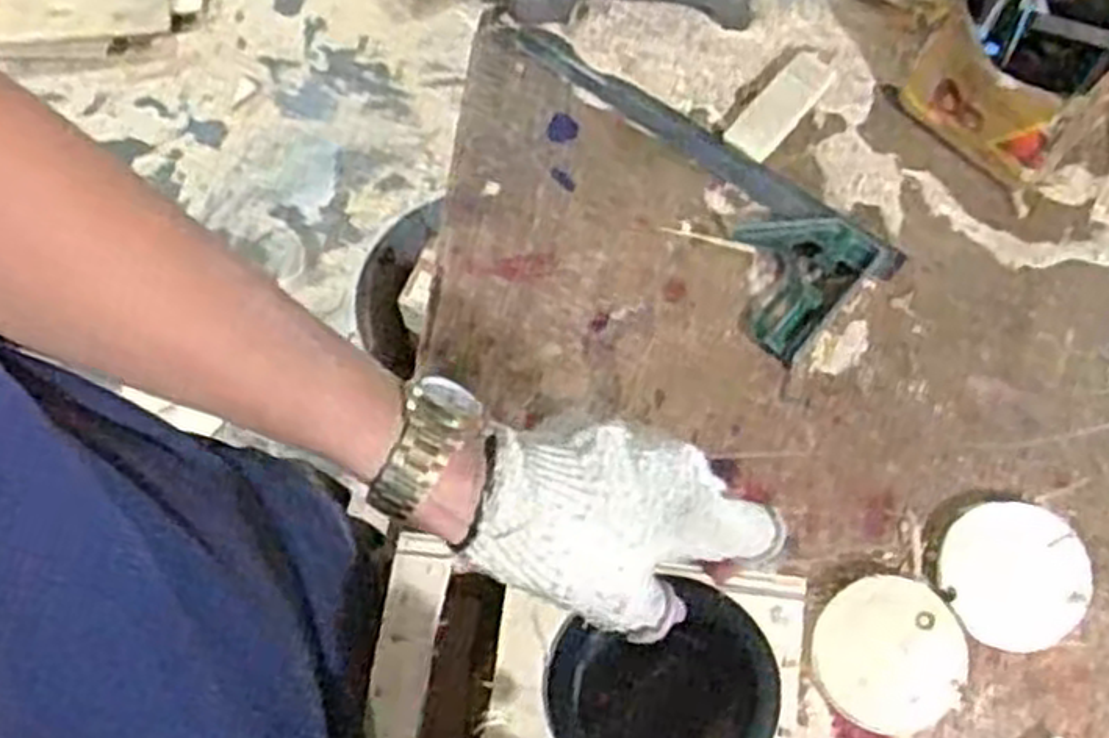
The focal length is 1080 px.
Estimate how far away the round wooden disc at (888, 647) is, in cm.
58.3
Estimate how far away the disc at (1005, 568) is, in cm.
60.0
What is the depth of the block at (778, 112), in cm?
70.3
